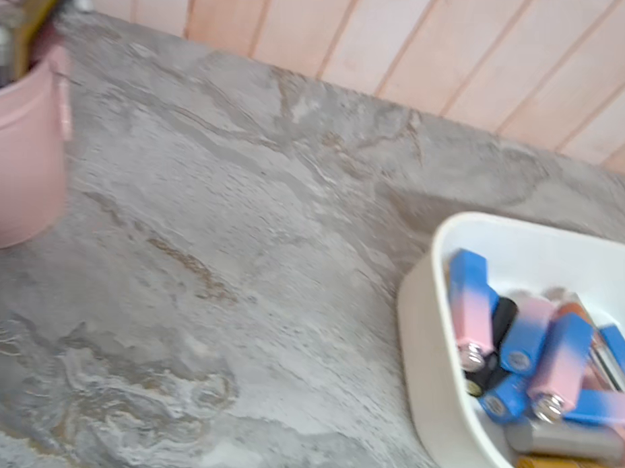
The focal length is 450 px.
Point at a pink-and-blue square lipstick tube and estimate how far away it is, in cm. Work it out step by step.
Pixel: (471, 295)
Endpoints: (470, 368), (472, 252)
Apparent size = √((472 − 470)² + (368 − 252)²) = 116 px
Actual size ≈ 7.9 cm
Depth = focal length × actual size / apparent size = 450 × 7.9 / 116 = 30.6 cm
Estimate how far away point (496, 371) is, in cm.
30.8
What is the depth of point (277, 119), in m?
0.394
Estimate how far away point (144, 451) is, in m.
0.242
